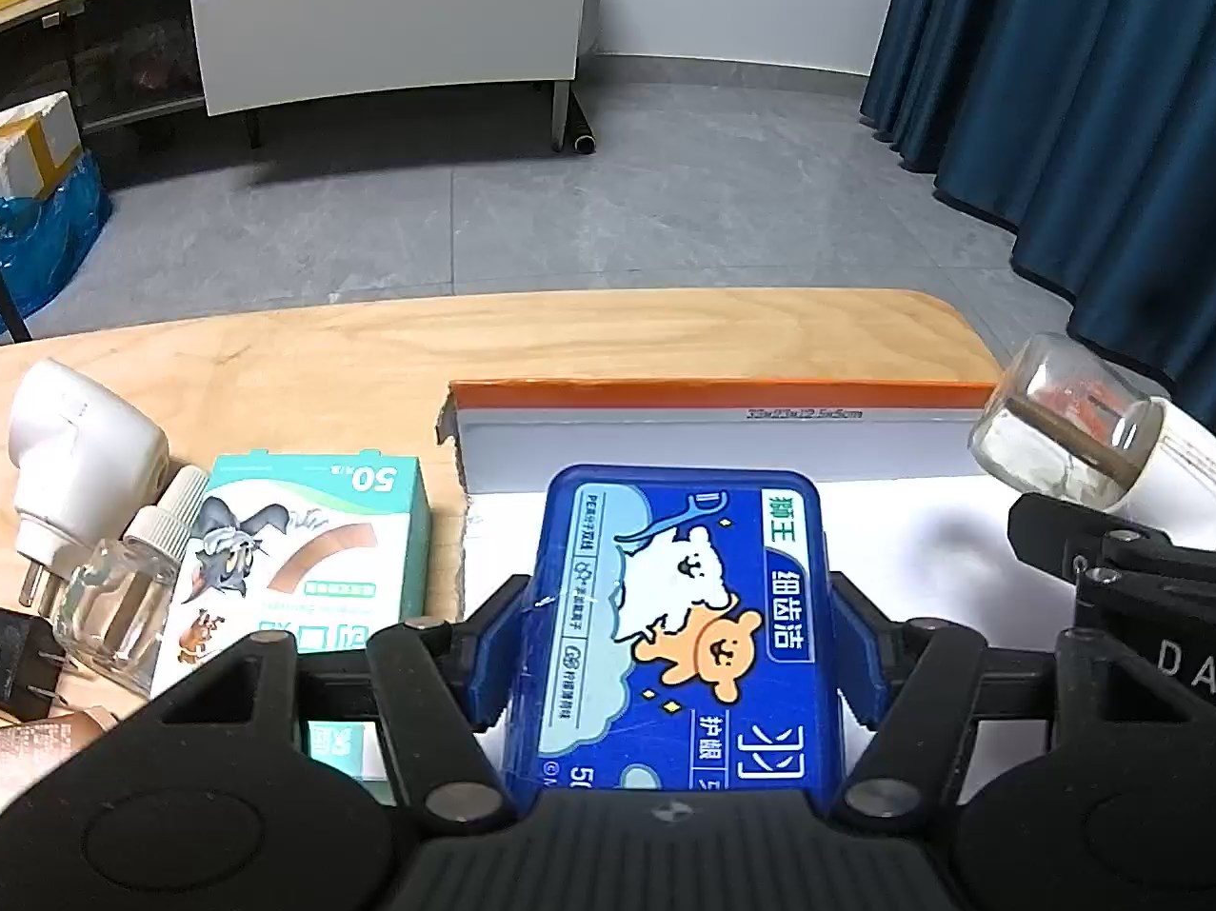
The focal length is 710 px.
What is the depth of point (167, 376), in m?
0.250
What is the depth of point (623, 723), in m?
0.113
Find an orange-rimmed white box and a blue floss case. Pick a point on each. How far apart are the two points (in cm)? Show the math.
Orange-rimmed white box: at (915, 523), depth ≈ 24.4 cm
Blue floss case: at (677, 625), depth ≈ 12.6 cm
Offset across the image ≈ 8.5 cm
Depth offset = 24.4 - 12.6 = 11.8 cm
Total distance = √(offset across the image² + depth offset²) = √(8.5² + 11.8²) = 14.5 cm
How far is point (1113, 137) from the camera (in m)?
0.927
